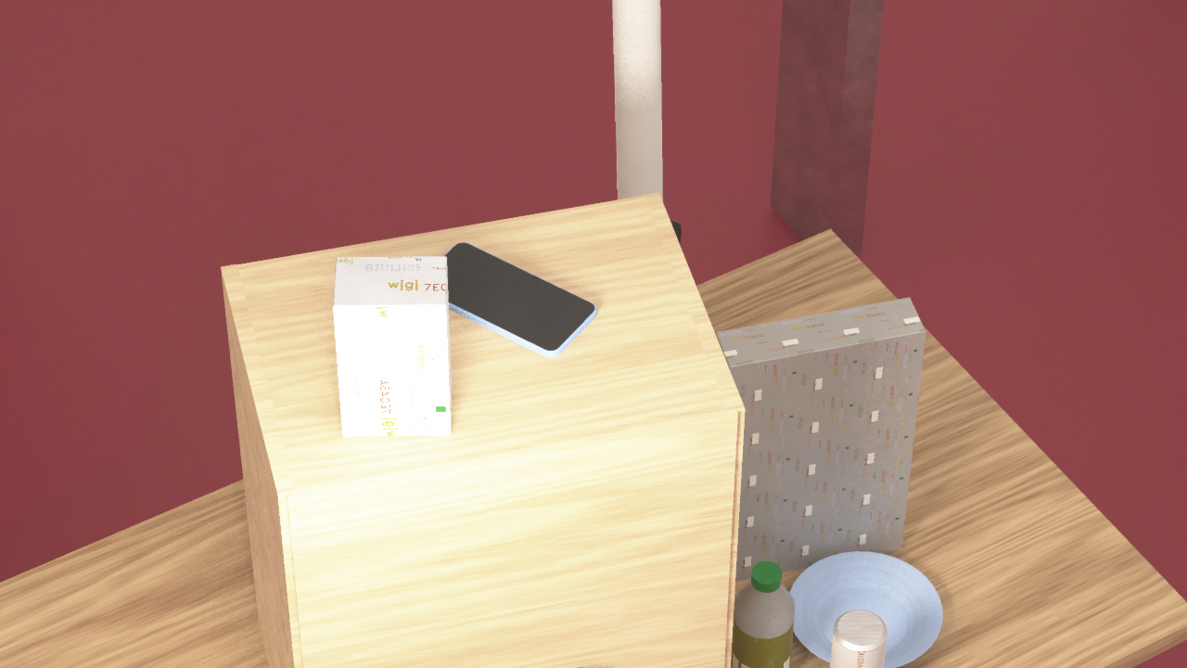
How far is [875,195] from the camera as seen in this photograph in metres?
5.090

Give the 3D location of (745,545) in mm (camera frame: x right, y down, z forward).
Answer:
(157, 219, 3334)

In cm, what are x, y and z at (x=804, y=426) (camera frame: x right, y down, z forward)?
(21.1, 9.2, 322.5)

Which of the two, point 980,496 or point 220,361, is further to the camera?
point 220,361

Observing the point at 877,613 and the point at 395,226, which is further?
the point at 395,226

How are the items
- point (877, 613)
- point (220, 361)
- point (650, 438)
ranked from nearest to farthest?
point (650, 438), point (877, 613), point (220, 361)

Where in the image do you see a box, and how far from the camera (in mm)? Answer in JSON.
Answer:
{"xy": [393, 345], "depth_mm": 2737}

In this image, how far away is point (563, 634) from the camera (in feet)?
9.822

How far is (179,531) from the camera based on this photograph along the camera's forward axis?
3.417 m

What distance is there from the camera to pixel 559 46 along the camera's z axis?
5.342m

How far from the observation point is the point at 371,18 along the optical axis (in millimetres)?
5391

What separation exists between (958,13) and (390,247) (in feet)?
8.502

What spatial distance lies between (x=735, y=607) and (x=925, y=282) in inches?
71.87

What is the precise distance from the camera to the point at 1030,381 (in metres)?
4.803

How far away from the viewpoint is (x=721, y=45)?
5.345 m

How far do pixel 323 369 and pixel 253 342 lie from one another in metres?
0.072

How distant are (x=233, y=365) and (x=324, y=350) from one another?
0.170 metres

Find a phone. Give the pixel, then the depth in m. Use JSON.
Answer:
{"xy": [515, 301], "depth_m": 2.926}

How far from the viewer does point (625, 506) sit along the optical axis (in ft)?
9.476
